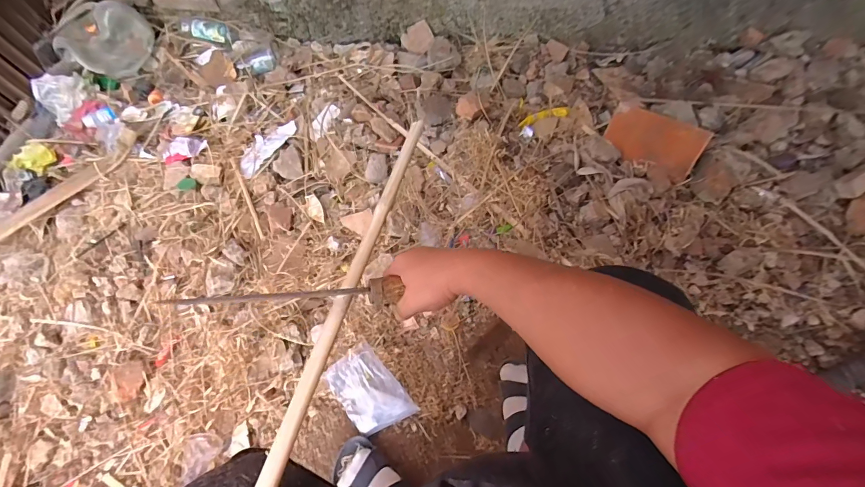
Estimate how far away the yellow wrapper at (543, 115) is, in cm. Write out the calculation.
Edges: (520, 122), (569, 109)
Actual size ≈ 13.1 cm
Size in pixels = sqrt((569 - 520)^2 + (122 - 109)^2) = 51 px
Focal length ≈ 390 px
Depth = focal length * actual size / size in pixels = 390 * 13.1 / 51 = 100.2 cm
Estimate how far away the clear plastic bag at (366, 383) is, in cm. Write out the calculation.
Edges: (348, 350), (400, 420)
Actual size ≈ 16.6 cm
Size in pixels = sqrt((400 - 348)^2 + (420 - 350)^2) = 87 px
Depth = focal length * actual size / size in pixels = 390 * 16.6 / 87 = 74.4 cm
